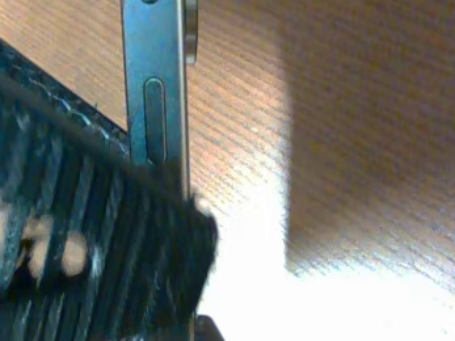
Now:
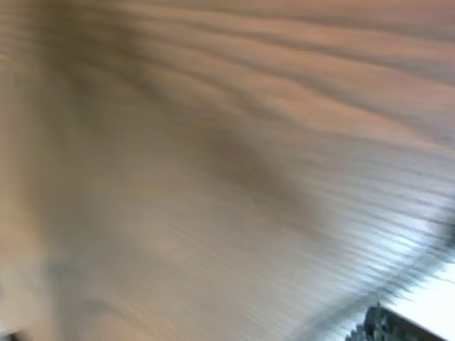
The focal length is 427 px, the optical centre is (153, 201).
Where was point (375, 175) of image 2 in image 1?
out of view
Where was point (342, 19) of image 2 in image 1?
out of view
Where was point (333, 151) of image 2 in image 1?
out of view
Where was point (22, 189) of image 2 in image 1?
out of view
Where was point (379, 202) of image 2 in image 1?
out of view
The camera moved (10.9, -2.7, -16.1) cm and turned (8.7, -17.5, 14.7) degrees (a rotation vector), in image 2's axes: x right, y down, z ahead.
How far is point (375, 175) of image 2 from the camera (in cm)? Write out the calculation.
Same point in image 1: out of view, so can't triangulate
Depth by eye ≈ 17.1 cm
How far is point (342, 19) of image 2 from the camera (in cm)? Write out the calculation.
Same point in image 1: out of view, so can't triangulate
Depth by eye ≈ 16.9 cm
